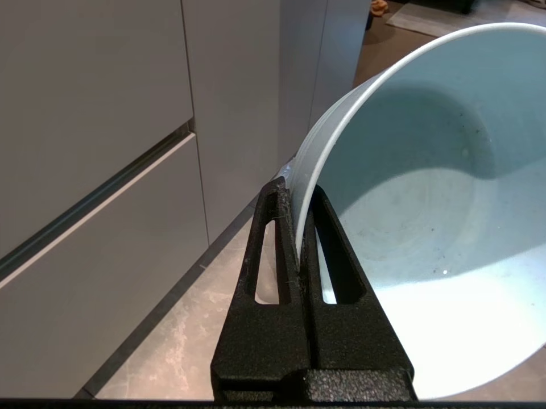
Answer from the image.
At what distance from the camera does the dish at 458,199 appear?
a) 213 mm
b) 105 mm
=> a) 213 mm
What is the distance between the camera and point 174,77?
a) 282 mm
b) 511 mm
=> b) 511 mm
How far is point 430,242 from me, looking through this camera?
a) 217 mm
b) 365 mm
=> a) 217 mm
Compute the depth of point 445,304 in camera coordinates.
a) 347 mm
b) 202 mm
=> b) 202 mm
how far the dish at 458,199 from point 430,242
a) 29 mm
b) 46 mm
=> a) 29 mm
what depth is point 256,112 at
a) 773 mm
b) 1573 mm
=> a) 773 mm
Point 223,50 — depth?
a) 895 mm
b) 585 mm
=> b) 585 mm
Point 530,137 and point 85,224: which is further from the camera?
a) point 530,137
b) point 85,224
=> b) point 85,224
